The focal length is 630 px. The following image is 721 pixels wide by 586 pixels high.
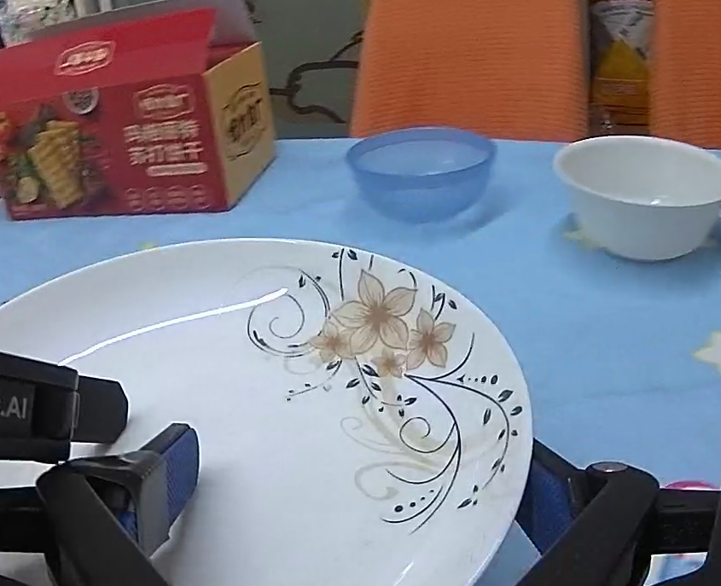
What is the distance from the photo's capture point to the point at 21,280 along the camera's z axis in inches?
16.26

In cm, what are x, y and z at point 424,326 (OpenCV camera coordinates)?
(1.8, 0.9, 17.5)

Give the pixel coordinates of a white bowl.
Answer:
(646, 195)

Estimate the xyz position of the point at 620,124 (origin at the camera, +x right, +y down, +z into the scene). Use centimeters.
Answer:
(51.9, -33.3, 116.5)

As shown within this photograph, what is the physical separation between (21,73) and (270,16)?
1.169 meters

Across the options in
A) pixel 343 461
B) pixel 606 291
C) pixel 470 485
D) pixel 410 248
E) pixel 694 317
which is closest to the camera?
pixel 470 485

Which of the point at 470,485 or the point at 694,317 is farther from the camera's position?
the point at 694,317

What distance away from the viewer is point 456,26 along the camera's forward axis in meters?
0.900

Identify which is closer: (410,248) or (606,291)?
(606,291)

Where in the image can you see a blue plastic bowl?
(421,171)

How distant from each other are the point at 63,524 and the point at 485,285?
297 mm

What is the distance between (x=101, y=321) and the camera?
199 millimetres

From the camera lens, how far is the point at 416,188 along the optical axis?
1.257 feet

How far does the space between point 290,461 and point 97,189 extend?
15.57 inches

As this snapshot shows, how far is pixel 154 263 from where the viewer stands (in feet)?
0.668

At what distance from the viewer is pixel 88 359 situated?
0.637 feet

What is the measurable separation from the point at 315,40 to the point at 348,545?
1.538 m

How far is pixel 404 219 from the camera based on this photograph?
1.354ft

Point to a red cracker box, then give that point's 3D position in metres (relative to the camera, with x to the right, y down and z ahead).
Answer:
(130, 131), at (-0.174, -0.121, 0.449)

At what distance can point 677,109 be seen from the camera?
83.5 cm
